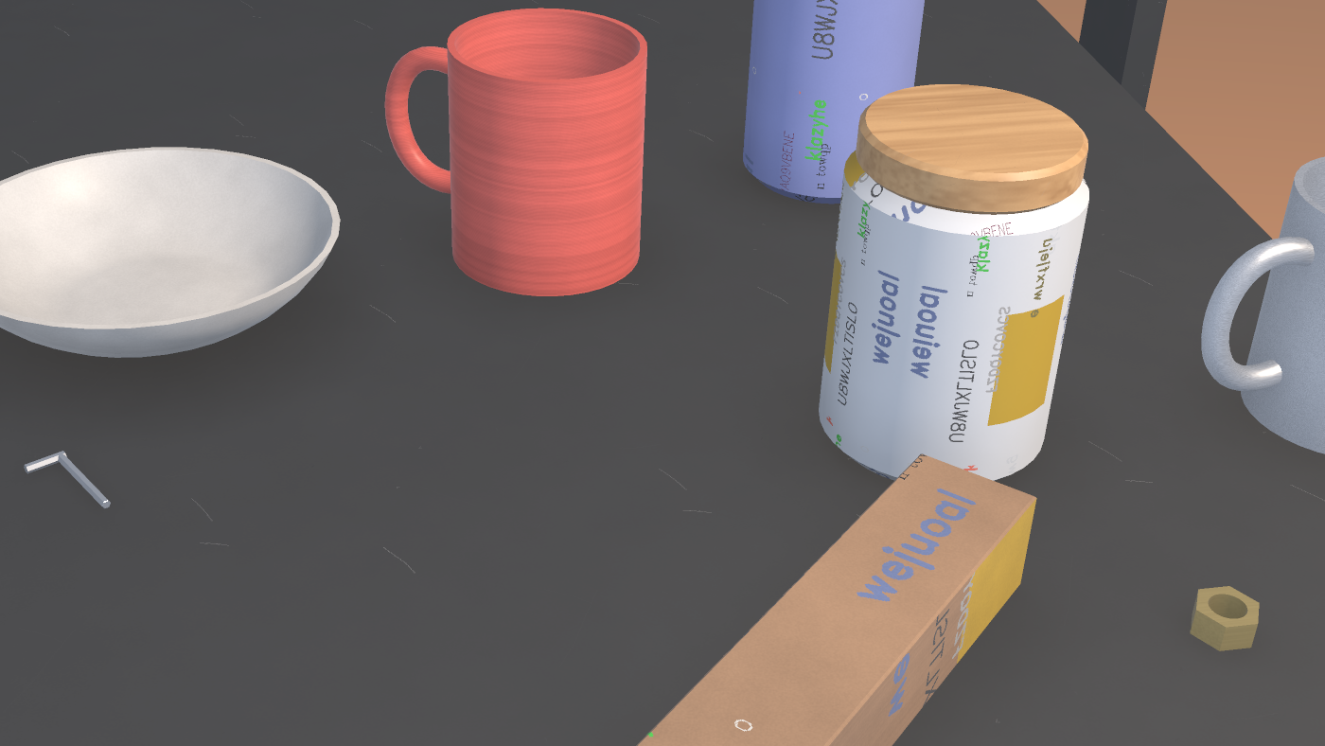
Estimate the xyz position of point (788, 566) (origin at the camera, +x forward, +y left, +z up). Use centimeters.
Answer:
(58.8, -4.2, -6.5)

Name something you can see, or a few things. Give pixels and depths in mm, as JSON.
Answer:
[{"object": "hex key", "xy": [72, 470], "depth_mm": 613}, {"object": "mug", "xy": [1283, 323], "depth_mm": 655}]

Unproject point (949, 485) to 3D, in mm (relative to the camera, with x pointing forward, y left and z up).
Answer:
(568, -93, -36)

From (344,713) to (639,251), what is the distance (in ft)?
1.00

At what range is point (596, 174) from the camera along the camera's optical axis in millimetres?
715

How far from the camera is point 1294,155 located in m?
2.49

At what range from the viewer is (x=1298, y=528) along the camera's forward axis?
0.62 meters

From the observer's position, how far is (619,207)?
2.403ft

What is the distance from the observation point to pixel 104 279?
2.381ft

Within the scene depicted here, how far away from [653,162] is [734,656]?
1.331ft

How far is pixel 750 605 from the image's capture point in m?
0.57

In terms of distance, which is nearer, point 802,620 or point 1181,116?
point 802,620

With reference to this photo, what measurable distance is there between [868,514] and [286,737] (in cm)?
19.0

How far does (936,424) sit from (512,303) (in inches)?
8.08

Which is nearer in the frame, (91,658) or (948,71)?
(91,658)

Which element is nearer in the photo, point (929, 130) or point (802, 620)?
point (802, 620)

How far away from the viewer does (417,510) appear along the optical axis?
60.6 centimetres

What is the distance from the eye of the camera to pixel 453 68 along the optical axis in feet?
2.32
